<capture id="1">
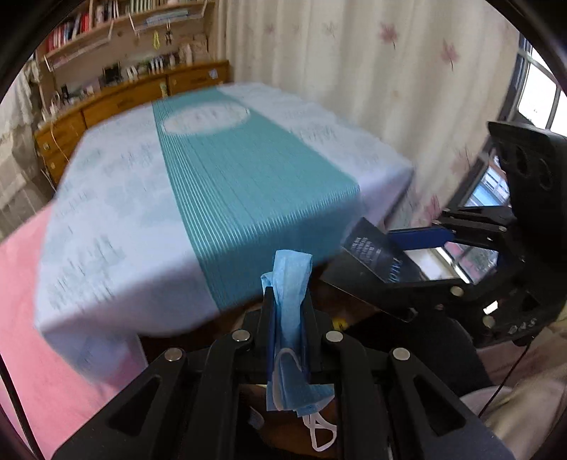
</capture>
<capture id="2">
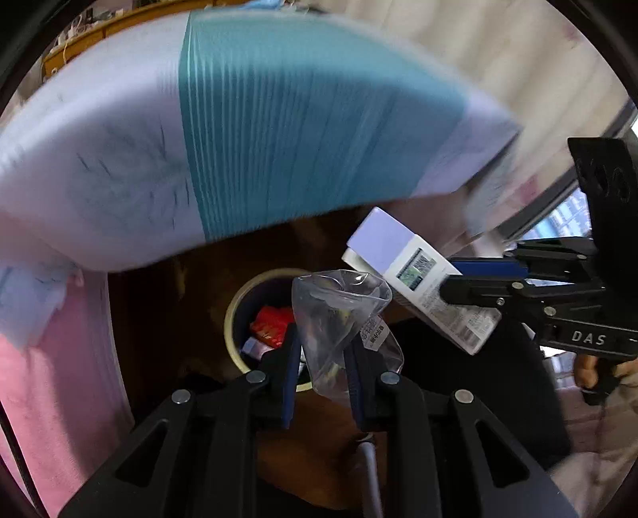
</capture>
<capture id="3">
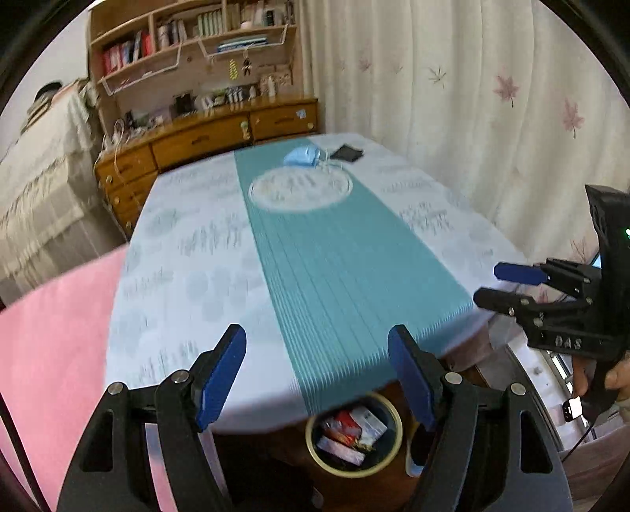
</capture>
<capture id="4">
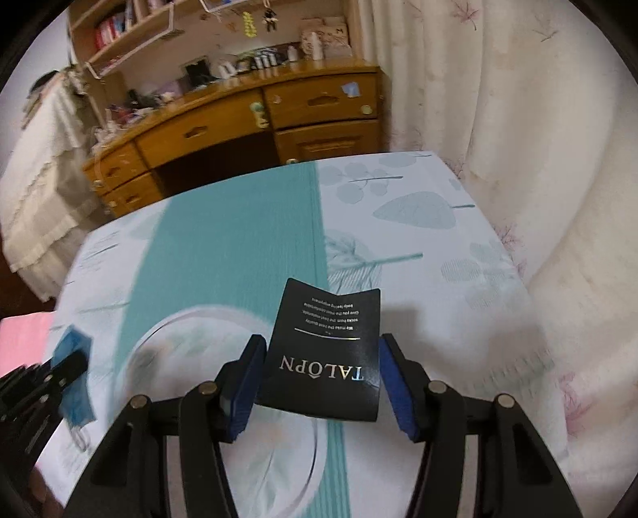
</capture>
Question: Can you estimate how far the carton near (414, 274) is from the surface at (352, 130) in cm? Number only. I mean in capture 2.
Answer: 10.5

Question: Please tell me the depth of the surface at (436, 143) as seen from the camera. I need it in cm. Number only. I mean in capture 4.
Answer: 40.1

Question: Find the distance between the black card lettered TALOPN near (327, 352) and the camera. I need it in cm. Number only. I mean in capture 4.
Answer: 11.4

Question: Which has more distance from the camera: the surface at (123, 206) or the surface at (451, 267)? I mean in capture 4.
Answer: surface at (123, 206)

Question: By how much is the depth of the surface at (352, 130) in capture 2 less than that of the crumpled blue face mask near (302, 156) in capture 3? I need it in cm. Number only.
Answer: 36.8

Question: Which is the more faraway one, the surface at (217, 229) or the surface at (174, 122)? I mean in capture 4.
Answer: surface at (174, 122)

